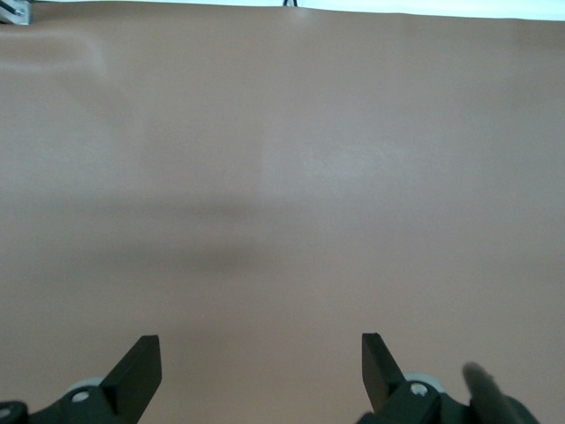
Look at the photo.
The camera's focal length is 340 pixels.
Not the pixel distance, the real one: how far is the point at (58, 239) from the point at (400, 188)?

about 624 millimetres

Depth reading at the point at (357, 299)?

about 618 millimetres

Estimate the real-world distance between the point at (357, 299) and the point at (329, 411).

about 213 millimetres

Could you estimate how far the point at (58, 239) is from the camera?

about 619 millimetres

Need depth of the point at (41, 275) from the camera.

about 625 millimetres

How far is the point at (207, 230) from where the picture was taken?

about 613 millimetres

